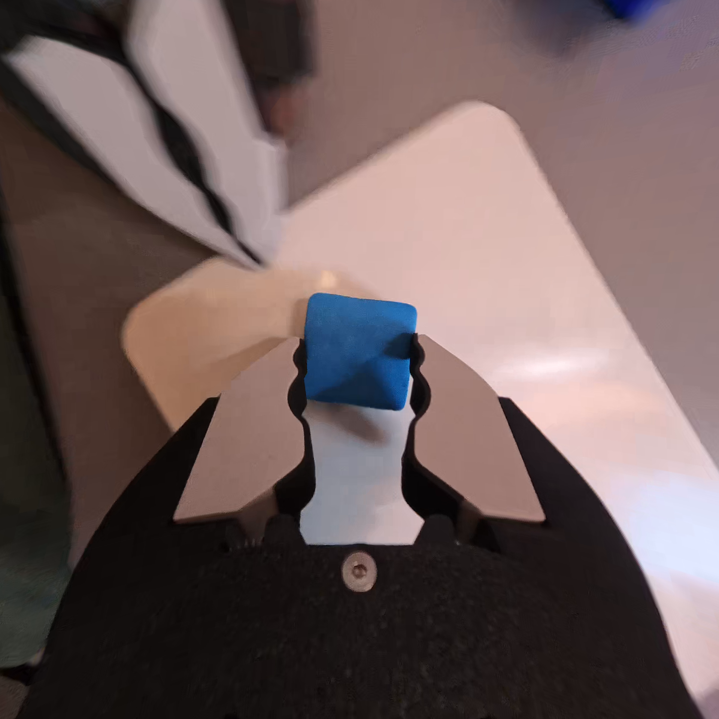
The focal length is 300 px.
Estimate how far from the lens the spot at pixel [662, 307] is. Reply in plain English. From where the picture was taken, the spot at pixel [662, 307] is about 0.152 metres away.
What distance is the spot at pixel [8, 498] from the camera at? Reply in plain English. The camera sees the spot at pixel [8, 498] at a depth of 0.148 metres.
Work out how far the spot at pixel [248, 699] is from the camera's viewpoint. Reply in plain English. In this image, the depth of the spot at pixel [248, 699] is roughly 0.038 metres.
